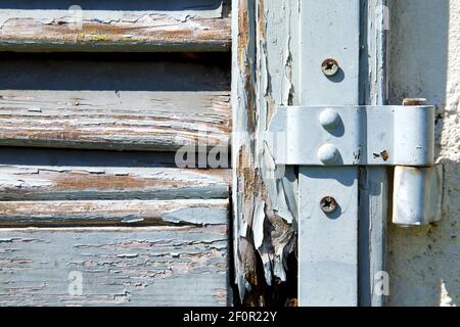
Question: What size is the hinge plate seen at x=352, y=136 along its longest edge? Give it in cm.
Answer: 9.3

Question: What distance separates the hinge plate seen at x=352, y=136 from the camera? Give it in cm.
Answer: 57.6

